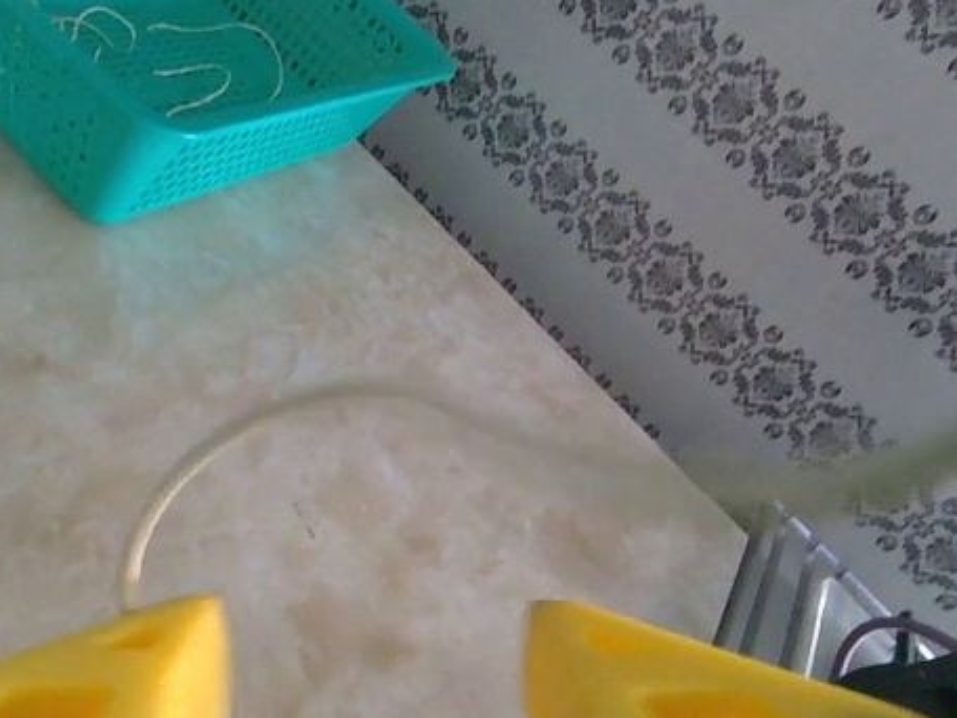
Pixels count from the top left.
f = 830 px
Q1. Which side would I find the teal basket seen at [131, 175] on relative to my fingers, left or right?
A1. left

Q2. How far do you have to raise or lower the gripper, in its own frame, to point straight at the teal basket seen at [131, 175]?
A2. down 3.7 cm

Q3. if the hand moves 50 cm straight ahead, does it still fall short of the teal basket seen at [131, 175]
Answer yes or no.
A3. no

